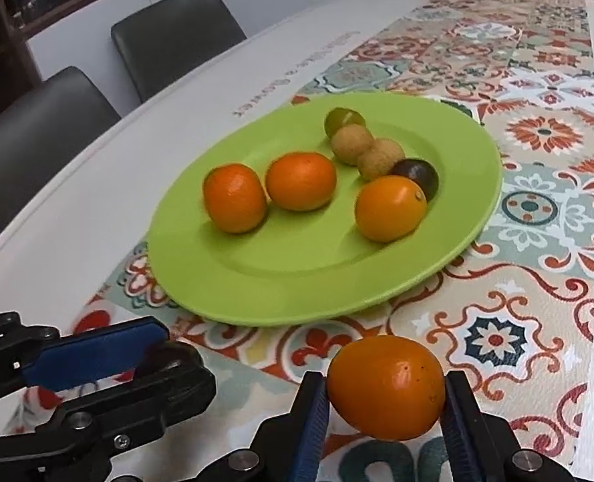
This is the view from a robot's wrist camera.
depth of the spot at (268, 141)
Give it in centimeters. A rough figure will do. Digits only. 32
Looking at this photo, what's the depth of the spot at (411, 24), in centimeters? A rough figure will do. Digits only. 54
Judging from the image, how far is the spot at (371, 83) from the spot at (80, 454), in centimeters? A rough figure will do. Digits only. 39
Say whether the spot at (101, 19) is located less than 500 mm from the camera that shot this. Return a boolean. false
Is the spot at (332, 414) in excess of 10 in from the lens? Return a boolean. false
